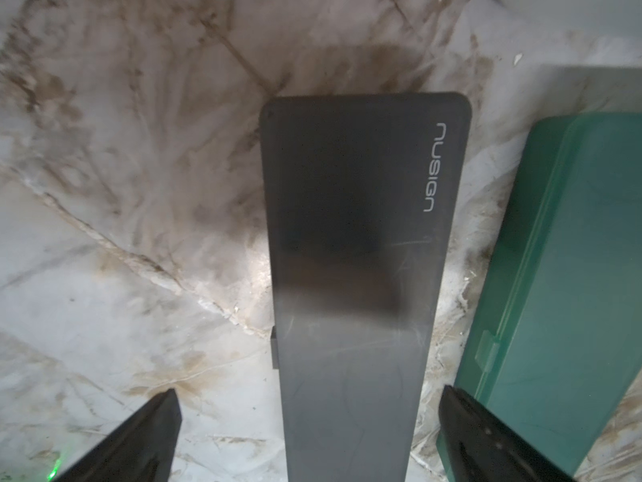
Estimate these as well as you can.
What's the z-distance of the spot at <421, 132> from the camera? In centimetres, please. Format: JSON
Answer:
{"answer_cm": 8.8}
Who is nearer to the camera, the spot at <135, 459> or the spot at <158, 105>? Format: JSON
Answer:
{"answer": "spot at <135, 459>"}
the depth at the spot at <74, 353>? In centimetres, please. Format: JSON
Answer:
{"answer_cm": 13.9}
